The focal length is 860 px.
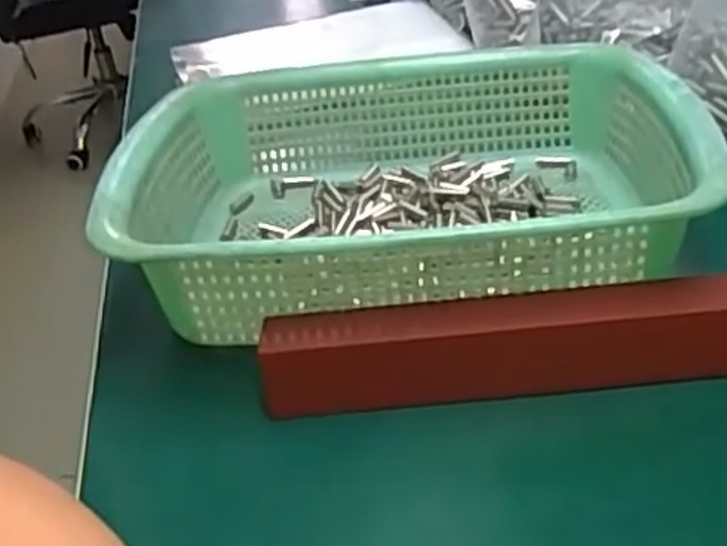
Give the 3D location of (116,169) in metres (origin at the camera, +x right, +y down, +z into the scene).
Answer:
(-0.123, -0.052, 0.432)

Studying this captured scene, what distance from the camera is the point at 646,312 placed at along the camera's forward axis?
367 mm

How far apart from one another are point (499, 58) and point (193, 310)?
262 millimetres

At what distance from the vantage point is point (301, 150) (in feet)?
1.843

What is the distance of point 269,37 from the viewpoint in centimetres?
78.9

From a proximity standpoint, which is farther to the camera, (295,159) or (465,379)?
(295,159)

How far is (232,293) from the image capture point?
39.1cm

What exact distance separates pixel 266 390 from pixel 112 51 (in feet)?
7.542

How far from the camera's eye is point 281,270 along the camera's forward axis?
1.237 ft

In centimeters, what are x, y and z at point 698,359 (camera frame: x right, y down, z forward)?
(14.7, 3.8, 37.5)

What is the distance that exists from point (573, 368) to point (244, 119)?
0.280 meters

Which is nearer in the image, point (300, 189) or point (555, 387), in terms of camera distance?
point (555, 387)

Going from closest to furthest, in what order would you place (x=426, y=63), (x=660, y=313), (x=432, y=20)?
(x=660, y=313), (x=426, y=63), (x=432, y=20)

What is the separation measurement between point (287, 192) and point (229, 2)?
1.103 metres

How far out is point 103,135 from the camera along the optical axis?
2.447m

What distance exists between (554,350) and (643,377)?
0.045 metres

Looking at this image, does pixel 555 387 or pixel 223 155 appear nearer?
pixel 555 387

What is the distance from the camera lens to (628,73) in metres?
0.488

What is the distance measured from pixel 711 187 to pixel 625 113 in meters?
0.149

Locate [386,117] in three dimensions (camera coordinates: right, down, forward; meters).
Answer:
(0.015, -0.102, 0.553)

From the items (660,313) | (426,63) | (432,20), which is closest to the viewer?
(660,313)

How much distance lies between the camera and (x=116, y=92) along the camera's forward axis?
98.90 inches

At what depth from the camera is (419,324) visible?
0.377m
